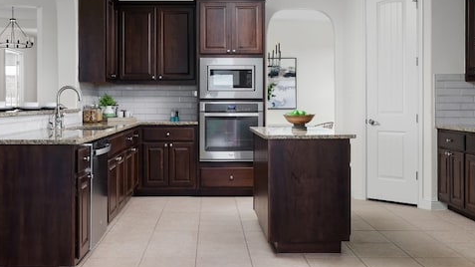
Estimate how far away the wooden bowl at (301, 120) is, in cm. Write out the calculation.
Endpoints: (284, 117), (314, 117)
Real span: about 24.6 cm
Span in the image = 314 - 284 = 30 px
Focal length: about 500 px
Distance = focal length * real span / span in the image = 500 * 24.6 / 30 = 410.0 cm
